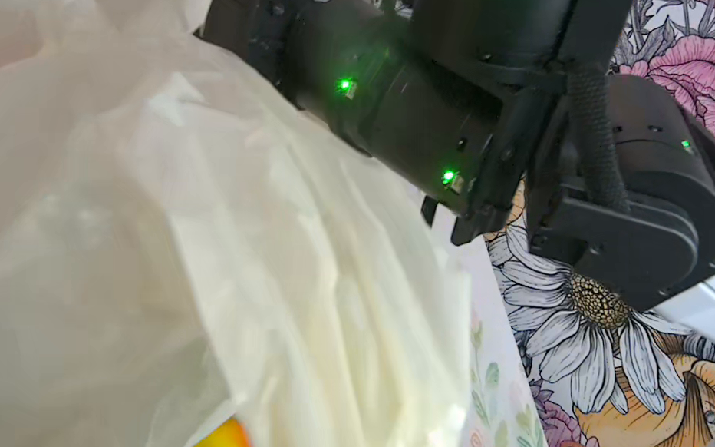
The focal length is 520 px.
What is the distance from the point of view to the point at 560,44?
0.525 ft

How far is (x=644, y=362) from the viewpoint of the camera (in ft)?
2.548

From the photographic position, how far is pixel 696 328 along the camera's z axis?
0.733 ft

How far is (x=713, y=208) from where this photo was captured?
178 millimetres

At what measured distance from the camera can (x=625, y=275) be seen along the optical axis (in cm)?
19.5

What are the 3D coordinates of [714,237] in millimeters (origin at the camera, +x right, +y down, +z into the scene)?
(134, 4, 187)

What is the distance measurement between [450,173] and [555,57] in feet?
0.184

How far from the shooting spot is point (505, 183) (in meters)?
0.198

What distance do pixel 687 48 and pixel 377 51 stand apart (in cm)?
77.7

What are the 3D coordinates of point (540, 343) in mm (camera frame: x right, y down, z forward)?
(310, 184, 878)

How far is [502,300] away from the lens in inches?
33.24

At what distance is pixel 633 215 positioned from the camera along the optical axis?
0.572 ft

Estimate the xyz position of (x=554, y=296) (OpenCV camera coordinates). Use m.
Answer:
(0.331, 0.110, 0.864)

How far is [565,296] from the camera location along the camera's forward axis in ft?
2.798
